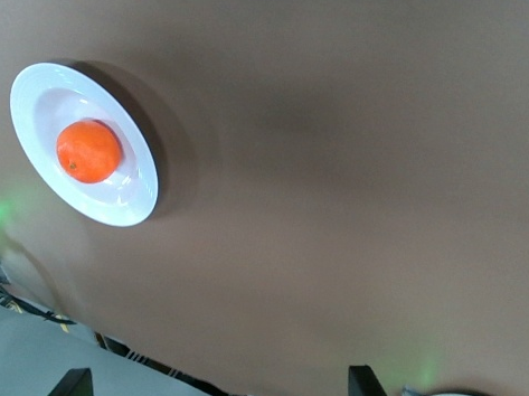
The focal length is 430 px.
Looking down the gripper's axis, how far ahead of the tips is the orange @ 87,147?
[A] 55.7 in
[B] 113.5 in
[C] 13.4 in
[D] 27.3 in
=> C
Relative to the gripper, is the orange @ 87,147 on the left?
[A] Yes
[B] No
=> A
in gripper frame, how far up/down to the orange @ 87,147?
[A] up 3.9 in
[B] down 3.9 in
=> A
